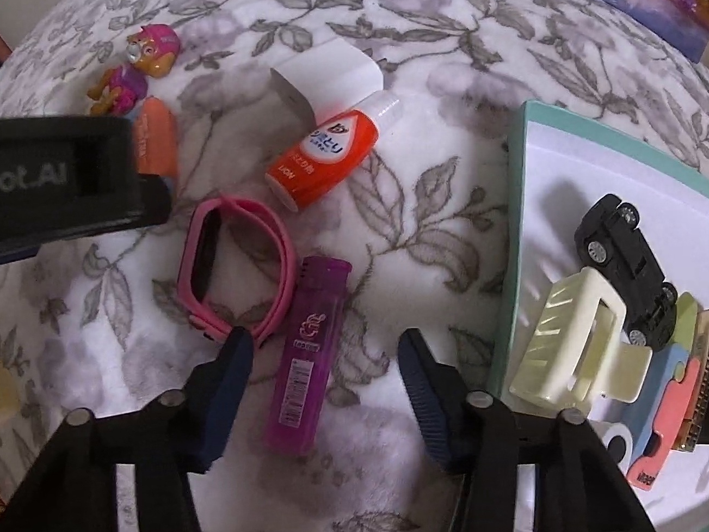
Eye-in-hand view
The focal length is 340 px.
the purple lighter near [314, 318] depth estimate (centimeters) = 12.4
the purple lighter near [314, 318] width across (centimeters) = 1.9
